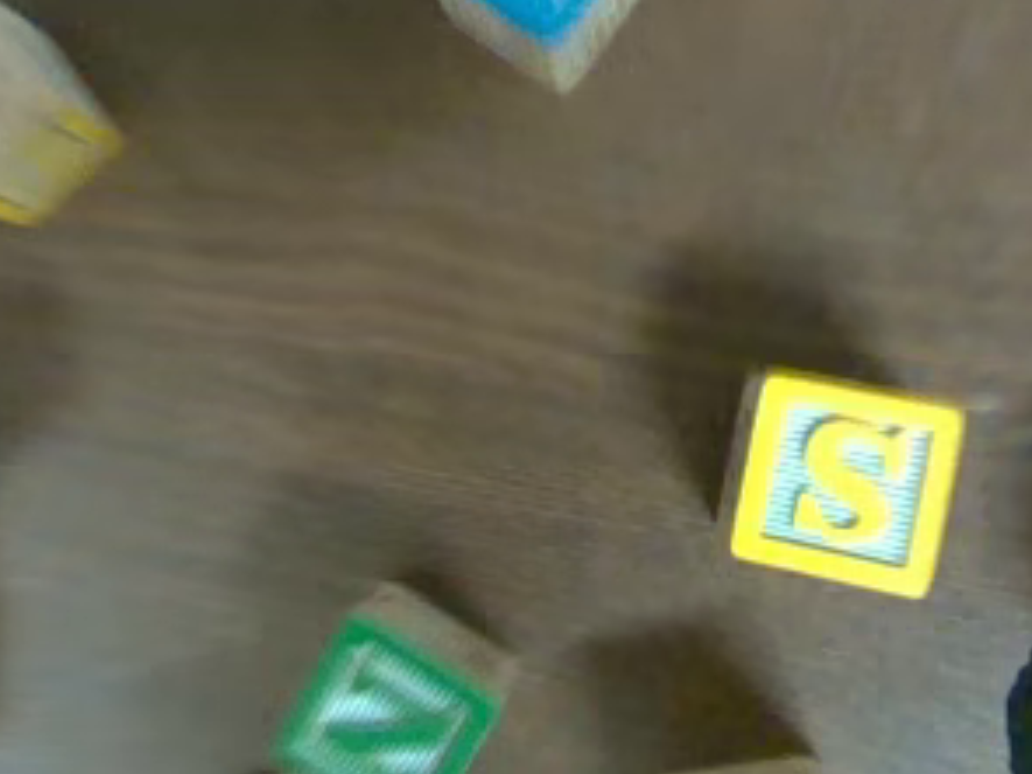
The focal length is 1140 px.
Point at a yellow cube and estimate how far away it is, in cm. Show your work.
Location: (844, 450)
Edge pixels: (734, 461), (947, 504)
Size in pixels = √((947 - 734)² + (504 - 461)²) = 217 px
Physical size ≈ 3.2 cm
Depth = focal length × physical size / size in pixels = 1140 × 3.2 / 217 = 16.8 cm
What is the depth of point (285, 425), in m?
0.231
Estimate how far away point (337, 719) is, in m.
0.194
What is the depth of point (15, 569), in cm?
24.3
